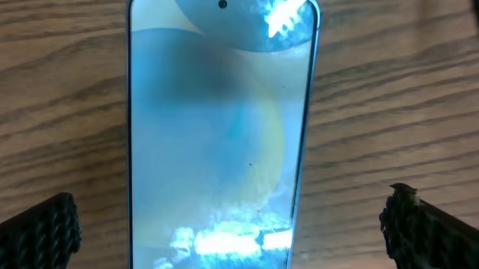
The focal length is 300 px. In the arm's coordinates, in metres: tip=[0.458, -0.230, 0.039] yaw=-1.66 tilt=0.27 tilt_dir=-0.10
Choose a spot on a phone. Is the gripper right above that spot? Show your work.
Phone: pixel (222, 43)
Going straight down, the gripper lands at: (219, 166)
Gap right in the image ≈ 0.000 m
Gap up in the image ≈ 0.052 m
Image right, in the arm's axes = (cos(yaw), sin(yaw)) = (cos(-1.66), sin(-1.66)) = (-0.089, -0.996)
Image up, in the arm's axes = (-sin(yaw), cos(yaw)) = (0.996, -0.089)
Move = gap right · image right + gap up · image up = 0.000 · (-0.089, -0.996) + 0.052 · (0.996, -0.089) = (0.052, -0.005) m
New position = tip + move = (0.458, -0.230) + (0.052, -0.005) = (0.510, -0.235) m
Length of the move = √(0.052² + (-0.005)²) = 0.052 m
Lined up (within 0.02 m)? 0.052 ≥ 0.02, so no
